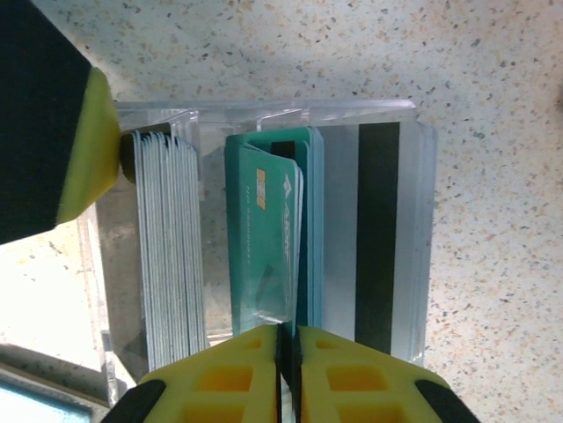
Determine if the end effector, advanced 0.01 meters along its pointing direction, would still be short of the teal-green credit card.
yes
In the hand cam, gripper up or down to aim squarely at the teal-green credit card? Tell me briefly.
Up, in its own frame.
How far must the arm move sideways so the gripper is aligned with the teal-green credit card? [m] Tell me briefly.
For the teal-green credit card: 0.005 meters to the left.
